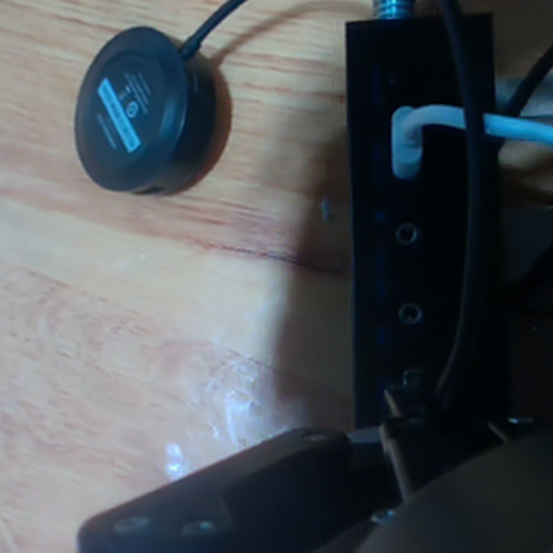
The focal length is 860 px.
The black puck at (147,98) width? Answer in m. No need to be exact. 0.05
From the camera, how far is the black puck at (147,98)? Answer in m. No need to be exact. 0.30
